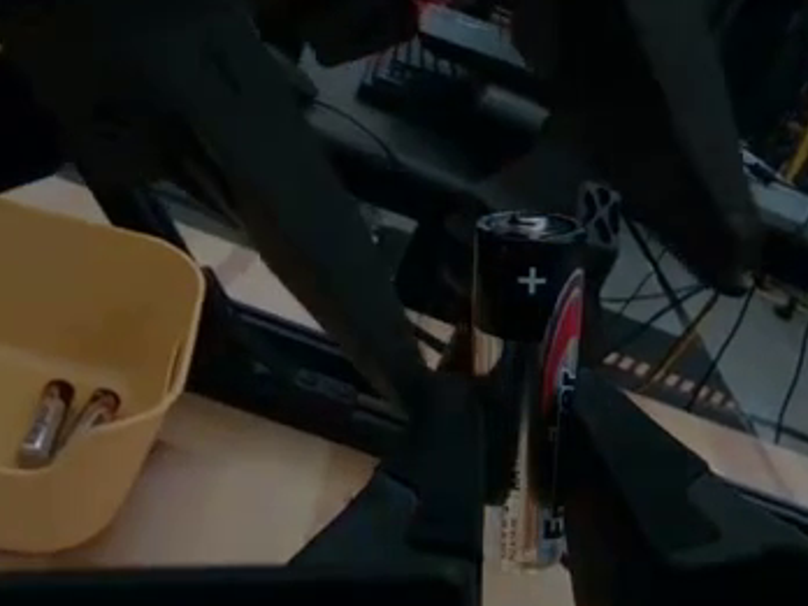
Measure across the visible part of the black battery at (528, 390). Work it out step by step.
Physical size ~ 1.1 cm
Edge pixels: (484, 390), (572, 390)
Size in pixels = 572 - 484 = 88 px
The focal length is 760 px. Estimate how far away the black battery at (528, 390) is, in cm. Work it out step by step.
Distance = focal length * physical size / size in pixels = 760 * 1.1 / 88 = 9.5 cm
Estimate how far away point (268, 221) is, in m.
0.09
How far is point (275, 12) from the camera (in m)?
0.14
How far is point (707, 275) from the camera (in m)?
0.10
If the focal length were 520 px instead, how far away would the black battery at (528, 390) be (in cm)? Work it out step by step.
Distance = focal length * physical size / size in pixels = 520 * 1.1 / 88 = 6.5 cm
